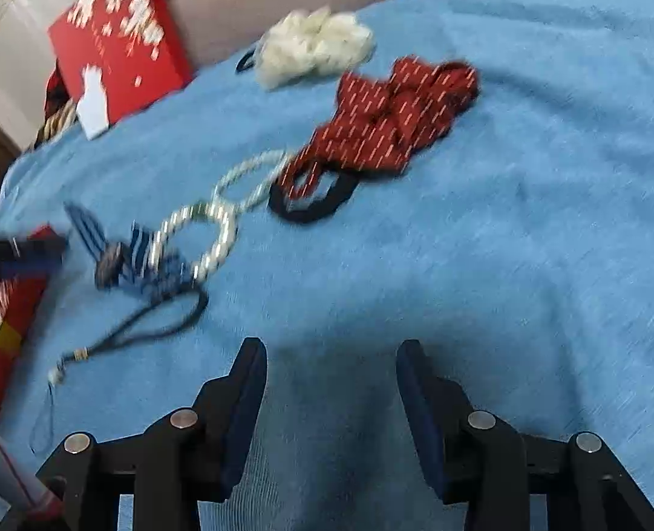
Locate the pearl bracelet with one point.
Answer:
(199, 239)

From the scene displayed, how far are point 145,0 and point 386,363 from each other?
53.5cm

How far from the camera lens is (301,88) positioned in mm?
278

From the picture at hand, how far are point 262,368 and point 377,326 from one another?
49 millimetres

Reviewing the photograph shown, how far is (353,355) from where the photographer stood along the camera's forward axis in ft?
0.450

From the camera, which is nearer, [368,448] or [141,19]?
[368,448]

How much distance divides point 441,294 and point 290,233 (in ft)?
0.290

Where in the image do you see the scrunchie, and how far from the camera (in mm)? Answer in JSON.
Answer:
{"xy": [397, 117], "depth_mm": 176}

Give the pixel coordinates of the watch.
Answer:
[113, 259]

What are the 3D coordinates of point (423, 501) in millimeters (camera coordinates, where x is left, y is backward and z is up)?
(-30, -95, -74)

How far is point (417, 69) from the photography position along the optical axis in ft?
0.605

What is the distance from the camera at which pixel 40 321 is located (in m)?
0.258

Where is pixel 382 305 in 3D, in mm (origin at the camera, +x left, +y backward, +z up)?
(-22, -144, -16)

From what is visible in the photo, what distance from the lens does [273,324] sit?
0.161m

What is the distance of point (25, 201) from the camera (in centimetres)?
51.4

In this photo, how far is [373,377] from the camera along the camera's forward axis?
0.421ft

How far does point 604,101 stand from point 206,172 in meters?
0.267

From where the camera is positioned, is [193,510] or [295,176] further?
[295,176]

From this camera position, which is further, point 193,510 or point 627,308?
point 627,308

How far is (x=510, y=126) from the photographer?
0.538 ft
